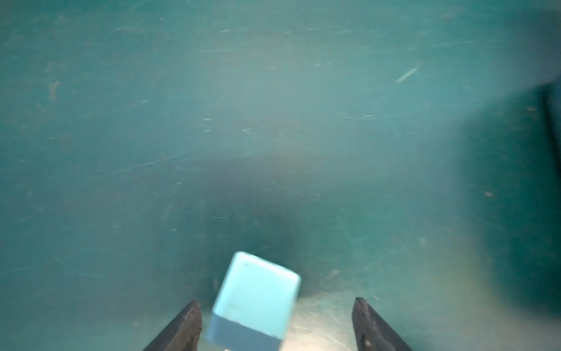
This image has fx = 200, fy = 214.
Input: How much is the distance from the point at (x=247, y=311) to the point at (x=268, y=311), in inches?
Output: Just about 0.4 in.
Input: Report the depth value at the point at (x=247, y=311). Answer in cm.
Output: 10.4 cm, roughly.
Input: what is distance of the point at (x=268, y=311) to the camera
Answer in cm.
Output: 10.5 cm from the camera.
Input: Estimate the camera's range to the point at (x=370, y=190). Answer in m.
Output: Maybe 0.146 m.
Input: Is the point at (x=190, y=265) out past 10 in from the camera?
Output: no
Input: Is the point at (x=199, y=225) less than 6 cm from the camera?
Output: no
